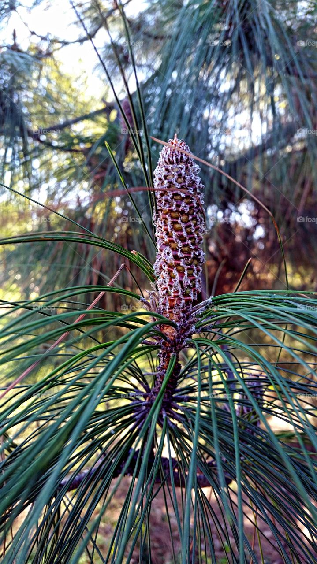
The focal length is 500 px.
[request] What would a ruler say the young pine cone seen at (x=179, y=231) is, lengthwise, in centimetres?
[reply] 8.8 centimeters.
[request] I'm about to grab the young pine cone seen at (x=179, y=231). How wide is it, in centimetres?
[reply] 2.2 centimeters.
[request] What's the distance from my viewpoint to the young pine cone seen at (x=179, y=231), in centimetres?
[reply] 22.7 centimeters.
